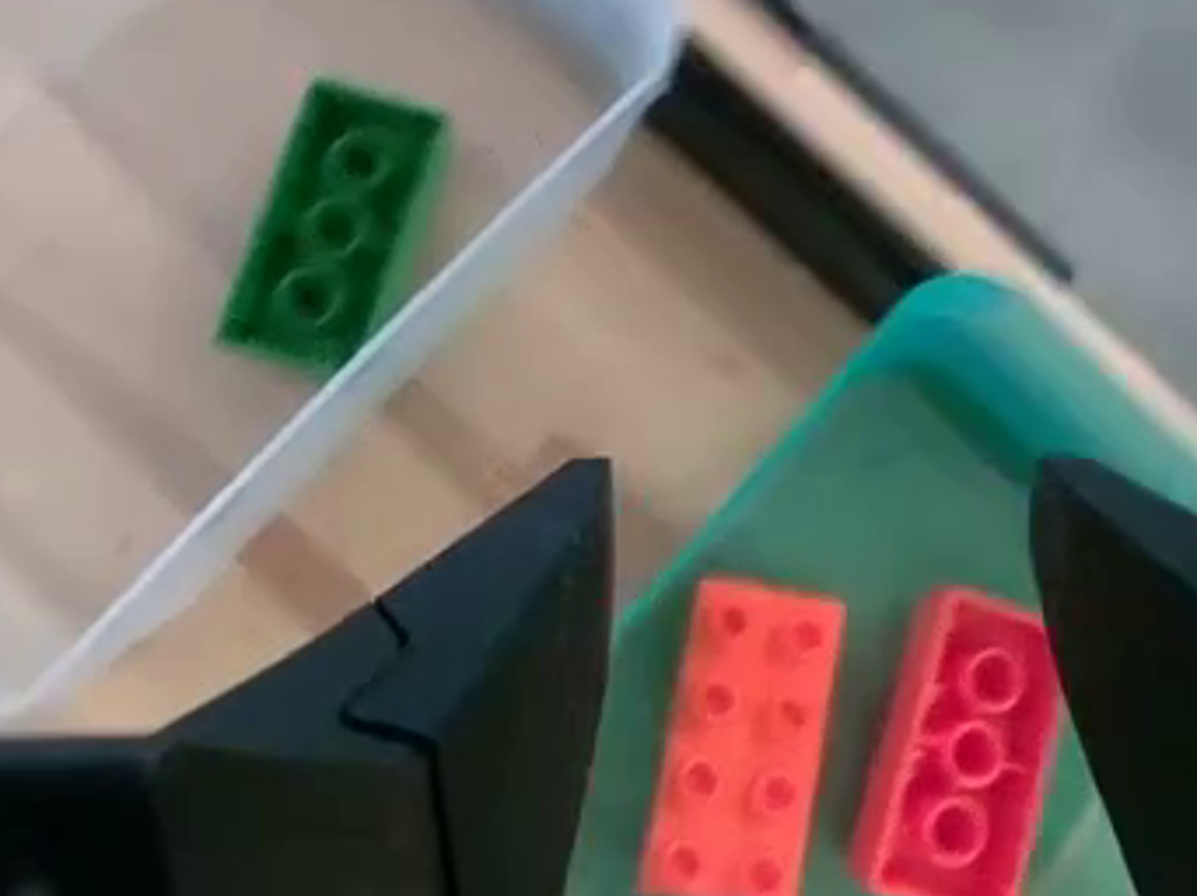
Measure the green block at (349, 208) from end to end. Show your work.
True size ≈ 6.4 cm
Edges: (291, 366), (390, 100)
Size in the image = √((390 - 291)² + (366 - 100)²) = 284 px
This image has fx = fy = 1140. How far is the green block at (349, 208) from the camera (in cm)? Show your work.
Depth = focal length · true size / size in the image = 1140 · 6.4 / 284 = 25.7 cm
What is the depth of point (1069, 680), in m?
0.096
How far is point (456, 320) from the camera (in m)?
0.269
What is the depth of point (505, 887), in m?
0.074
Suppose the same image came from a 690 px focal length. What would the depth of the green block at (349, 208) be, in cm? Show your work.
Depth = focal length · true size / size in the image = 690 · 6.4 / 284 = 15.5 cm
